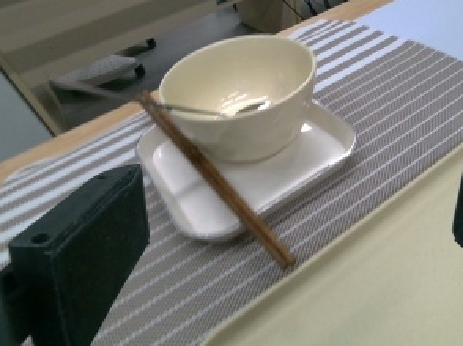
**Question:** Does the width of the bowl exceed 0.05 m? True or false?
**Answer:** True.

